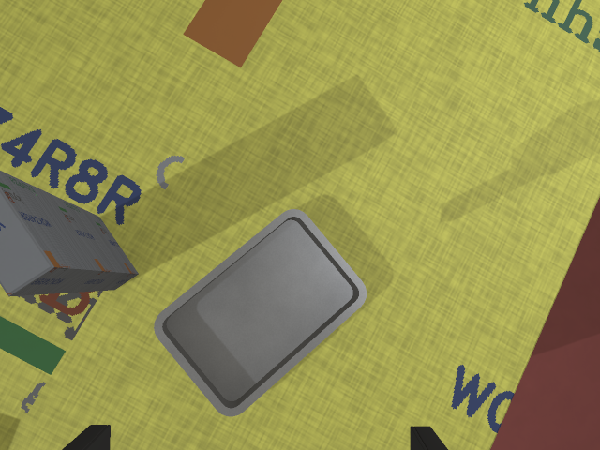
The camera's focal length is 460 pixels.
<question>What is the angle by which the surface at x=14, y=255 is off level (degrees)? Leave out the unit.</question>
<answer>0</answer>
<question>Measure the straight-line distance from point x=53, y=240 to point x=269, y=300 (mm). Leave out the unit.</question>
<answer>135</answer>
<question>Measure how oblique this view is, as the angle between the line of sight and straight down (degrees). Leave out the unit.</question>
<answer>10</answer>
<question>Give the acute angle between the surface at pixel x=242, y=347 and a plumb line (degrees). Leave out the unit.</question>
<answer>90</answer>
